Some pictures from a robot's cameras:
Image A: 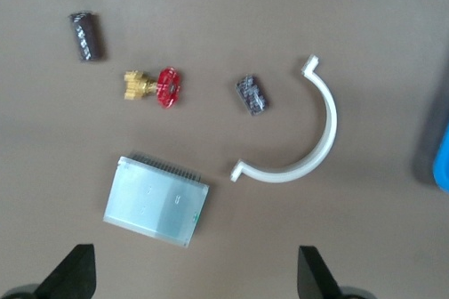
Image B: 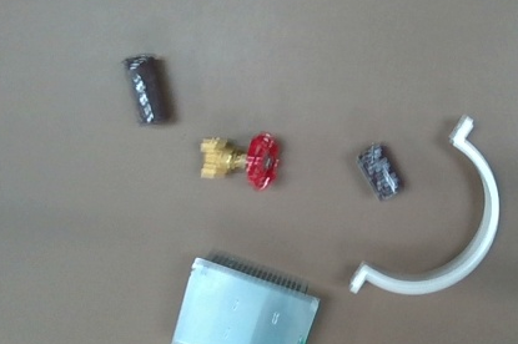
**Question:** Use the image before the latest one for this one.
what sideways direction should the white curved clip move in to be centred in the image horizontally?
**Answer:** Left

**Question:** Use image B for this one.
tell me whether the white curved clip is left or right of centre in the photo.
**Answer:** Right

